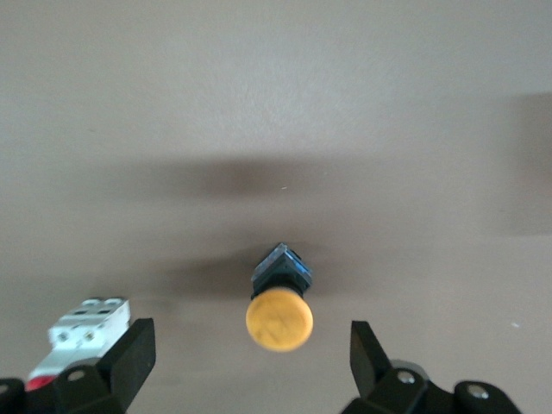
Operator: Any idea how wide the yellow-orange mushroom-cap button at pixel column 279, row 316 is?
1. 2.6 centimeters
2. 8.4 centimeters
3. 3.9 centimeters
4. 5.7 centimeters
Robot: 3
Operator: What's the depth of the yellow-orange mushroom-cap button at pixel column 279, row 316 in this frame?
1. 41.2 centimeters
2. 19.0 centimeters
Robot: 2
